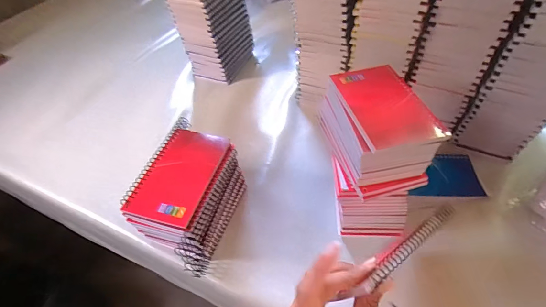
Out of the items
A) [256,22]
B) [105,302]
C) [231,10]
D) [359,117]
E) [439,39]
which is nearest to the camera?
[359,117]

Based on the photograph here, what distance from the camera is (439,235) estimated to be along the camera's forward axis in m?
0.405

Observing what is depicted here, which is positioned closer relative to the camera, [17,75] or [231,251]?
[231,251]

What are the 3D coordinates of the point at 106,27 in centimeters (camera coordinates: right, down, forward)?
(-47.0, -35.4, 85.2)

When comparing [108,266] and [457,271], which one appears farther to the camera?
[108,266]

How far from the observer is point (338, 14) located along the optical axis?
1.408ft

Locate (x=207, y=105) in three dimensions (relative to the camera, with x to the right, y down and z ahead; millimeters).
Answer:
(-129, -94, 593)

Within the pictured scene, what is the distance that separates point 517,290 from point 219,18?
1.953ft

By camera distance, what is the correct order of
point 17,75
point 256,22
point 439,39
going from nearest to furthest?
point 439,39, point 17,75, point 256,22

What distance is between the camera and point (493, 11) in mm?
348

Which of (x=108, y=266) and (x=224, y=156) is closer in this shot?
(x=224, y=156)

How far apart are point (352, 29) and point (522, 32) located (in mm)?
196

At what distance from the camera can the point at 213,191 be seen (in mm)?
351

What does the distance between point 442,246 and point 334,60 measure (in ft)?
1.027

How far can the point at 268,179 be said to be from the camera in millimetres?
481

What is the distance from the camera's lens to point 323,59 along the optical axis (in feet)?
1.648

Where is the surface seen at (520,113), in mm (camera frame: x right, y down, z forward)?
(340, -55, 415)

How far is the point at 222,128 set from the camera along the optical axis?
1.832 ft

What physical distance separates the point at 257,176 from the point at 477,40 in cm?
34.8

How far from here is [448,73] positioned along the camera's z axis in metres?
0.427

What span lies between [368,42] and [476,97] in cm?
17.1

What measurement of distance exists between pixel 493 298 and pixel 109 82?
79.4cm

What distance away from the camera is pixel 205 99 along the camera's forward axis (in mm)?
606
